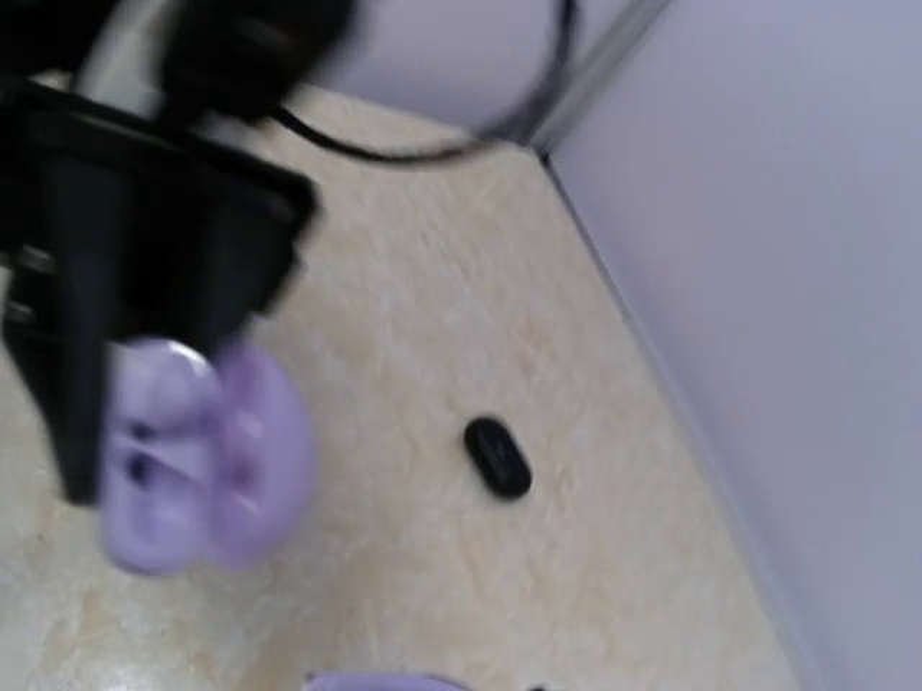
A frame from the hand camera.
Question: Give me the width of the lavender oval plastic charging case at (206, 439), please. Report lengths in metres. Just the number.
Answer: 0.043

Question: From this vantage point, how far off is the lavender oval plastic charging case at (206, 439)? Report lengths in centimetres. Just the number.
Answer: 14.6

